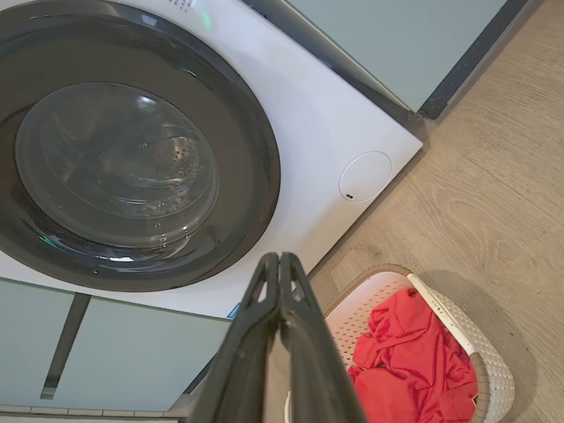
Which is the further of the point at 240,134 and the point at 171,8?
the point at 240,134

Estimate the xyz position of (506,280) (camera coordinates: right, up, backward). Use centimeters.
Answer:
(31.6, -9.7, -43.0)

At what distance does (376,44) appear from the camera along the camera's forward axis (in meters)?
0.474

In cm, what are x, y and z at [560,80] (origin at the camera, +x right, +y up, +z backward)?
(42.6, 20.1, -45.5)

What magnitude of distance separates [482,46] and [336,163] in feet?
1.051

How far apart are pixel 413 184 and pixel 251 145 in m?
0.348

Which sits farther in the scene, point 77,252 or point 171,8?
point 77,252

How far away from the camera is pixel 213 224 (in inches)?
22.28

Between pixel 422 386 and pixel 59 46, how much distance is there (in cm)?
63.9

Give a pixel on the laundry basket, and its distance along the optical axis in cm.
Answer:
(492,366), 31.7 cm

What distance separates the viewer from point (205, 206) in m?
0.559

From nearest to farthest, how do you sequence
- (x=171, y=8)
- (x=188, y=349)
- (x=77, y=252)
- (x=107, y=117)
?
(x=171, y=8) → (x=107, y=117) → (x=77, y=252) → (x=188, y=349)

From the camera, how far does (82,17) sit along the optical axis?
0.333 metres

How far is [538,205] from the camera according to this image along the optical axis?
1.399ft

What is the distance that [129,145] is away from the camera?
1.566 feet

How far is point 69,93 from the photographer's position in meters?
0.404

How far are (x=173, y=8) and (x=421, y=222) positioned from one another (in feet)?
1.711

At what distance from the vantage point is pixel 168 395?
0.977 meters
